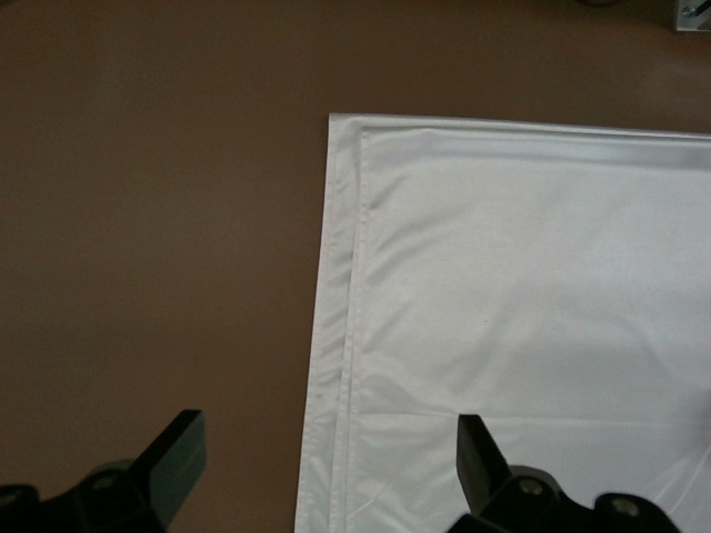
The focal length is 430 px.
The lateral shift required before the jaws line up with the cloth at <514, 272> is 200 mm right.
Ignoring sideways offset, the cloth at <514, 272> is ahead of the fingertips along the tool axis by 365 mm.
